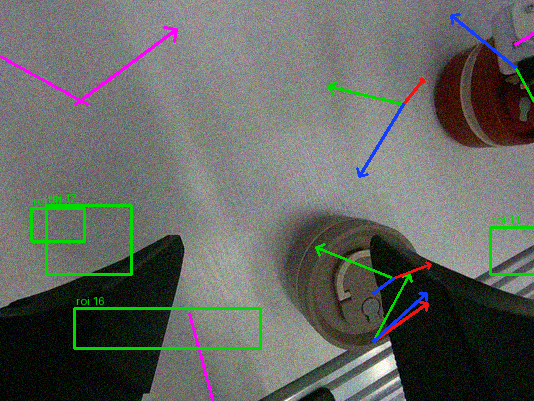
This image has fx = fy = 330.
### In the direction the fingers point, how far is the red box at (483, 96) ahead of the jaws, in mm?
Estimated 197 millimeters.

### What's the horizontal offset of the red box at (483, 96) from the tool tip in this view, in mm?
Roughly 201 millimeters to the right.

